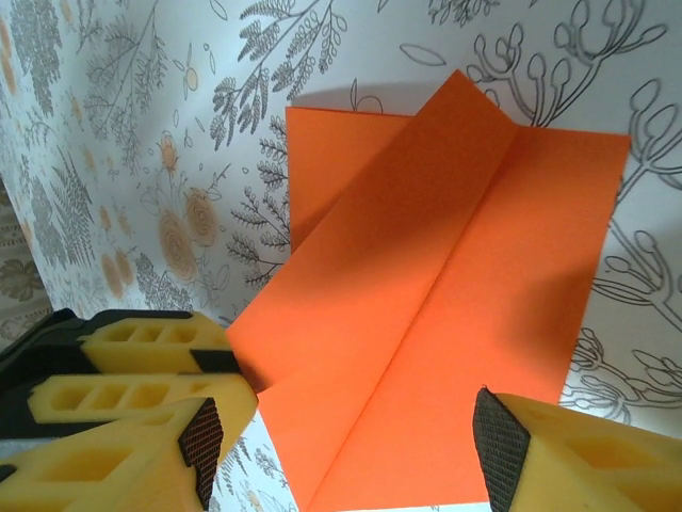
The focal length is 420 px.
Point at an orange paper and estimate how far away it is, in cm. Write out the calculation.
Pixel: (439, 283)
Edges: (285, 264), (573, 344)
Size in the image = √((573 − 285)² + (344 − 264)²) = 299 px
Physical size ≈ 7.7 cm
Distance = focal length × physical size / size in the image = 420 × 7.7 / 299 = 10.8 cm
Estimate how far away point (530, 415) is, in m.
0.077
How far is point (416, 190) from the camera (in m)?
0.104
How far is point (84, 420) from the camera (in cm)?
11.4
